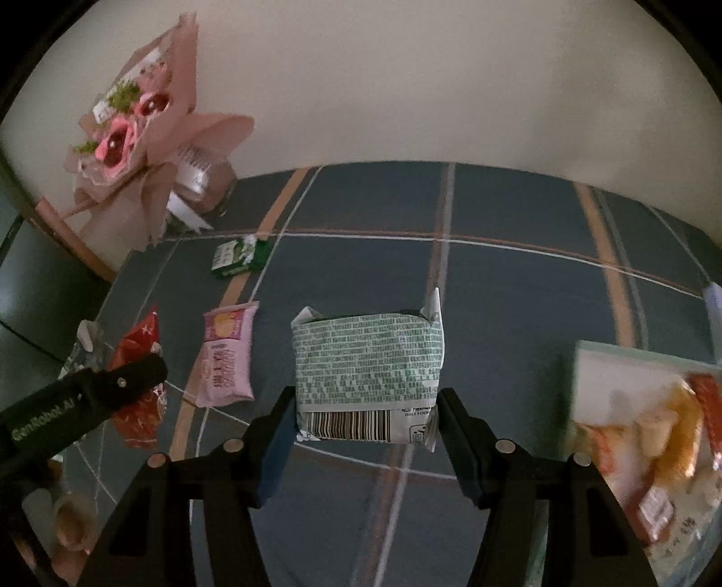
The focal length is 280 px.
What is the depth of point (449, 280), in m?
0.260
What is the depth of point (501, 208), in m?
0.289
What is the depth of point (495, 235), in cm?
27.3
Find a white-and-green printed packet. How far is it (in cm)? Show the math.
Pixel: (368, 375)
Edge pixels: (295, 376), (441, 369)
Apparent size = √((441 - 295)² + (376 - 369)²) = 146 px
Physical size ≈ 5.8 cm
Distance from the camera = focal length · physical size / apparent size = 280 · 5.8 / 146 = 11.1 cm
